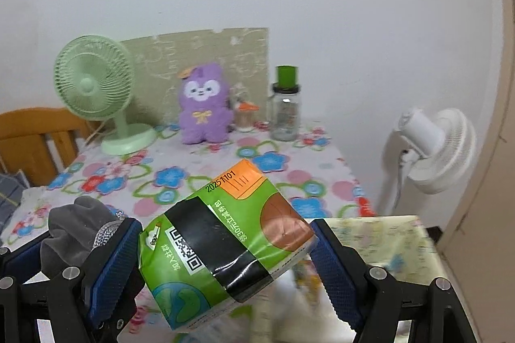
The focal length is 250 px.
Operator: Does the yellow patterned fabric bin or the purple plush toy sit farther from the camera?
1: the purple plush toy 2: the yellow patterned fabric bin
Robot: 1
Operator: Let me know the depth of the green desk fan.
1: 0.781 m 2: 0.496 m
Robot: 2
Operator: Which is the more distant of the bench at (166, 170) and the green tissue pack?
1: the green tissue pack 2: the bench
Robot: 2
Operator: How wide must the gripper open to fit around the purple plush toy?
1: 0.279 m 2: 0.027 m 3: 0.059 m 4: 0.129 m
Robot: 4
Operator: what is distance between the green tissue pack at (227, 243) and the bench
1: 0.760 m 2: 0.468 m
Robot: 2
